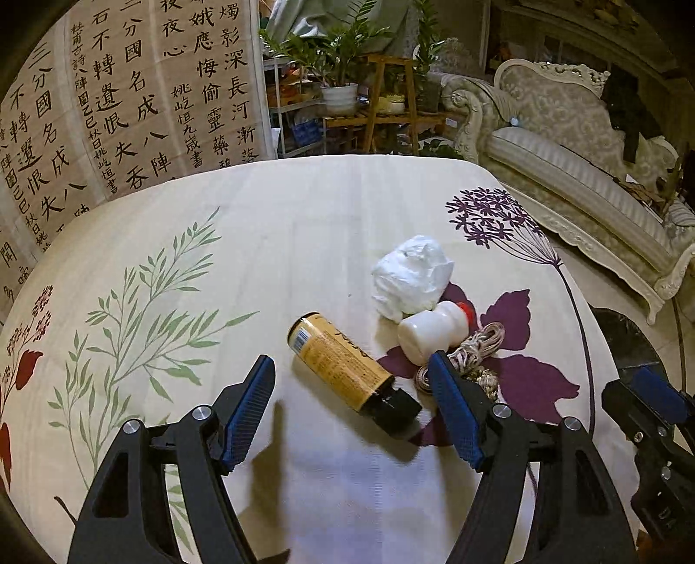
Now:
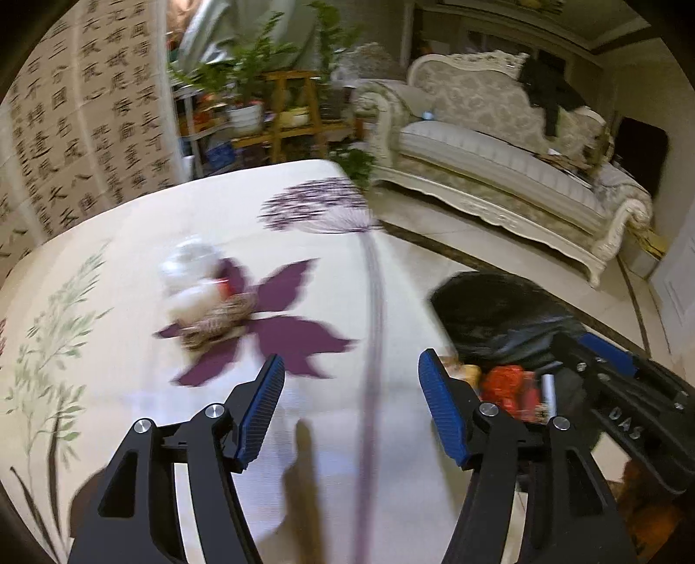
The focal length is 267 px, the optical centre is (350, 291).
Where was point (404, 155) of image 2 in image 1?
[493, 159]
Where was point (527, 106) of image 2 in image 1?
[610, 127]
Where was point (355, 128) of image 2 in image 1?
[440, 122]
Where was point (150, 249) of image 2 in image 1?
[300, 234]
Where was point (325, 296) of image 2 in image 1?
[550, 337]
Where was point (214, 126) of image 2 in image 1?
[302, 101]
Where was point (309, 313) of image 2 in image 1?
[539, 355]
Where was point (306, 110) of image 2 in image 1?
[403, 99]
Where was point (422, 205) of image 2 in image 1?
hidden
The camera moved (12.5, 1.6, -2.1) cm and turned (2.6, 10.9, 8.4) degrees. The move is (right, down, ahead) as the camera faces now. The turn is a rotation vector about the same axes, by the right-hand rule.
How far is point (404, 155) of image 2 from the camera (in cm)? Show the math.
Match in image 1: (493, 159)
Lens distortion: too large to triangulate
Depth by eye: about 134.0 cm
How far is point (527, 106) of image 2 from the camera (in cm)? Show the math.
Match in image 1: (610, 127)
Lens distortion: too large to triangulate
Depth by eye: about 117.8 cm
